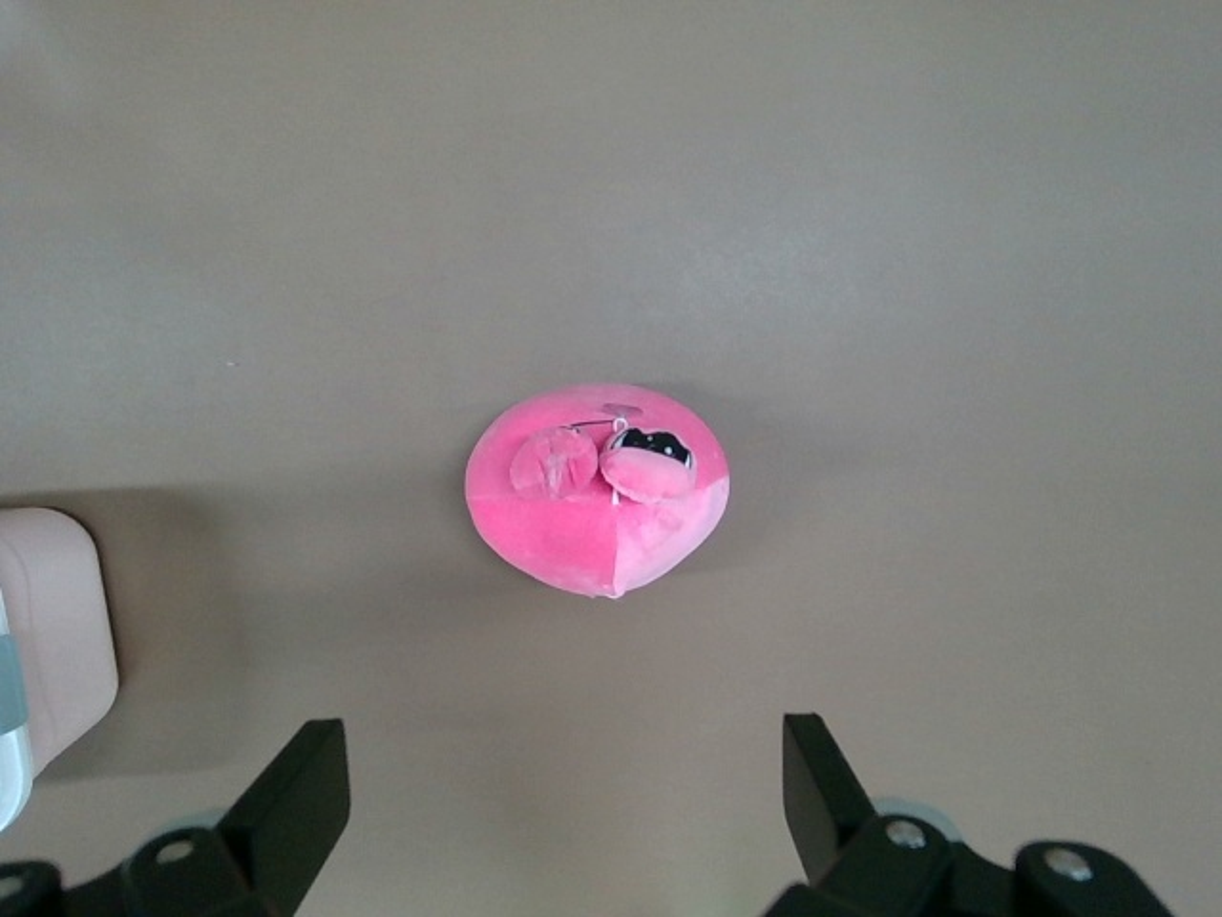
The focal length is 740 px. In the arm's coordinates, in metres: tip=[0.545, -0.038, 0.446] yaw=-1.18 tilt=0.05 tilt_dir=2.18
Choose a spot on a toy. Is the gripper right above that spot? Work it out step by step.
Toy: pixel (598, 490)
Spot straight below the gripper: (614, 500)
Gap right in the image ≈ -0.010 m
Gap up in the image ≈ 0.006 m
Image right, in the arm's axes = (cos(yaw), sin(yaw)) = (cos(-1.18), sin(-1.18)) = (0.381, -0.925)
Image up, in the arm's axes = (-sin(yaw), cos(yaw)) = (0.925, 0.381)
Move = gap right × image right + gap up × image up = -0.010 × (0.381, -0.925) + 0.006 × (0.925, 0.381) = (0.002, 0.012) m
Target = tip + move = (0.545, -0.038) + (0.002, 0.012) = (0.547, -0.026) m
Distance to move = √(0.002² + 0.012²) = 0.012 m
Lined up (within 0.02 m)? 0.012 < 0.02, so yes
